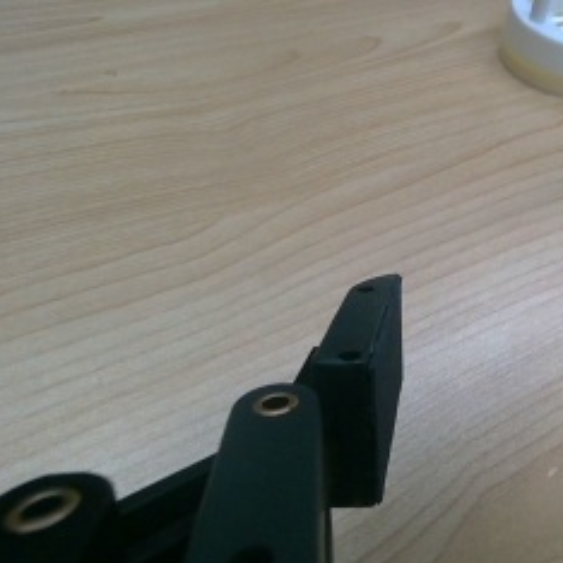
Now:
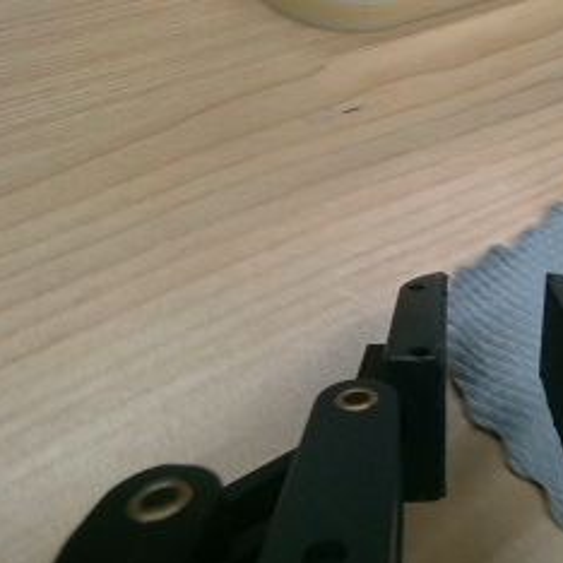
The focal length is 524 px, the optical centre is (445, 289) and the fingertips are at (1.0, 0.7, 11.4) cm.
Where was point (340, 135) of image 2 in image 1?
out of view
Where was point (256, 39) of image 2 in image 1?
[518, 101]
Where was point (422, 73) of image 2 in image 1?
out of view
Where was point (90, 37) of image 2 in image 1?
[417, 98]
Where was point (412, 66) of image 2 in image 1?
out of view
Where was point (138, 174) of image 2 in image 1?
[470, 181]
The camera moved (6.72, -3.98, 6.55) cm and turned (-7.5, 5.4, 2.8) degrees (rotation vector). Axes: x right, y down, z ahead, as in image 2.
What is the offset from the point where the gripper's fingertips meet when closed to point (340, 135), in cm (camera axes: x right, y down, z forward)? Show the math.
In image 1: out of view, so can't triangulate
Depth by eye ≈ 15.1 cm
Right of the camera = (x - centre x) · depth / focal length = (340 - 445) · 15.1 / 524 = -3.0 cm
Down from the camera = (y - centre y) · depth / focal length = (135 - 289) · 15.1 / 524 = -4.4 cm
Offset = (right, down, depth) - fingertips = (-3.0, -4.4, 15.1) - (1.0, 0.7, 11.4) = (-4.0, -5.1, 3.7) cm
If I closed now, would that point be between the fingertips? no
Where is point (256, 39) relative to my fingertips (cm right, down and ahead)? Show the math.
In image 1: (518, 101)
Lens distortion: small
With the camera's turn undone = (518, 101) rotated by (7.5, -5.4, -2.8) degrees = (459, 19)
Parallax in x = 459 - 256 = 203 px
Pixels from centre = 459 - 445 = 14 px
Depth = (focal length · move right - pixels from centre · move ahead) / parallax = (524 · 6.72 - 14 · 6.55) / 203 = (3521.28 - 91.7) / 203 = 3429.58 / 203 = 16.9 cm
Right of the camera = (x - centre x) · depth / focal length = (256 - 445) · 16.9 / 524 = -6.1 cm
Down from the camera = (y - centre y) · depth / focal length = (39 - 289) · 16.9 / 524 = -8.1 cm
Offset = (right, down, depth) - fingertips = (-6.1, -8.1, 16.9) - (1.0, 0.7, 11.4) = (-7.1, -8.8, 5.5) cm
If I closed now, would that point be between the fingertips? no
